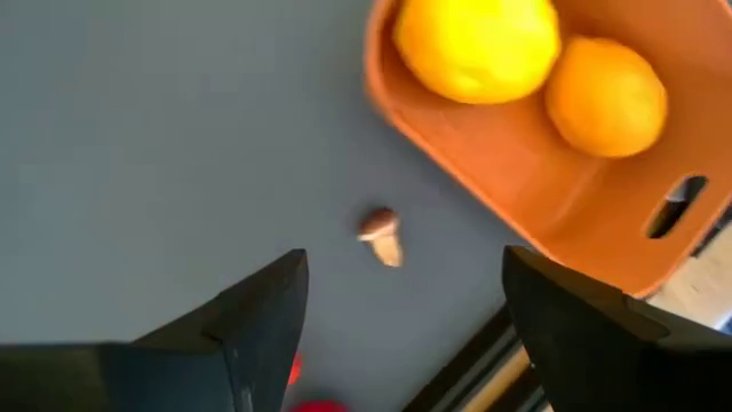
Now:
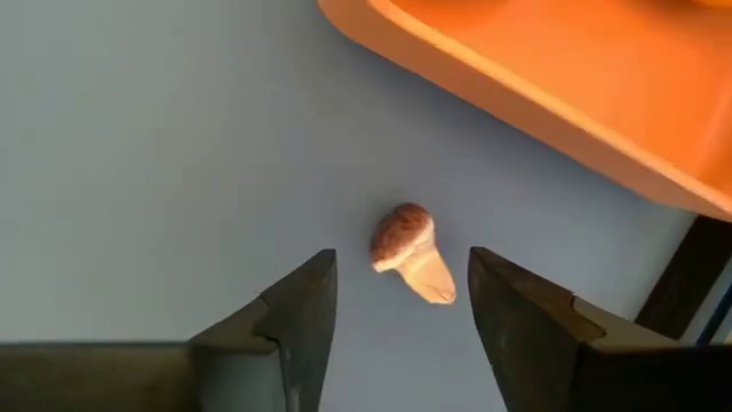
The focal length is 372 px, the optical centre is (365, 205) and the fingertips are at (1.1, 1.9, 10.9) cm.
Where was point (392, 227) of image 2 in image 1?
[373, 218]
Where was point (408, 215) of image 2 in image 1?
[383, 214]
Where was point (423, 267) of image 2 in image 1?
[385, 243]
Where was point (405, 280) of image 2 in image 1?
[373, 248]
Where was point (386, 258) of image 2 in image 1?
[365, 234]
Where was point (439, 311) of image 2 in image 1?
[390, 270]
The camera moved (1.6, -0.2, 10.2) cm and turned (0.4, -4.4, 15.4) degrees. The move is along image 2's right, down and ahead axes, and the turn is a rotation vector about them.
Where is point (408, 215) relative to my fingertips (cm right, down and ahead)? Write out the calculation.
Same point in image 1: (383, 214)
Lens distortion: small
With the camera's turn undone = (383, 214) rotated by (-0.4, 4.4, -15.4) degrees = (414, 208)
Shift in y = 208 - 215 = -7 px, too small to triangulate
Estimated depth ~ 12.8 cm
Right of the camera = (x - centre x) * depth / focal length = (408 - 365) * 12.8 / 372 = 1.5 cm
Down from the camera = (y - centre y) * depth / focal length = (215 - 205) * 12.8 / 372 = 0.3 cm
From the fingertips = (right, down, depth) - fingertips = (1.5, 0.3, 12.8) - (1.1, 1.9, 10.9) = (0.4, -1.6, 1.9) cm
Between the fingers? no
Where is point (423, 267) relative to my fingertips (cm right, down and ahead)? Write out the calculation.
Same point in image 1: (385, 243)
Lens distortion: small
With the camera's turn undone = (385, 243) rotated by (-0.4, 4.4, -15.4) degrees = (423, 235)
Shift in y = 235 - 267 = -32 px
Pixels from centre = 235 - 205 = 30 px
Depth = (focal length * move down - pixels from centre * move ahead) / shift = (372 * (-0.2) - 30 * 10.2) / (-32) = (-74.4 - 306) / (-32) = -380.4 / (-32) = 11.9 cm
Right of the camera = (x - centre x) * depth / focal length = (423 - 365) * 11.9 / 372 = 1.9 cm
Down from the camera = (y - centre y) * depth / focal length = (267 - 205) * 11.9 / 372 = 2.0 cm
From the fingertips = (right, down, depth) - fingertips = (1.9, 2.0, 11.9) - (1.1, 1.9, 10.9) = (0.8, 0.1, 1.0) cm
Between the fingers? maybe
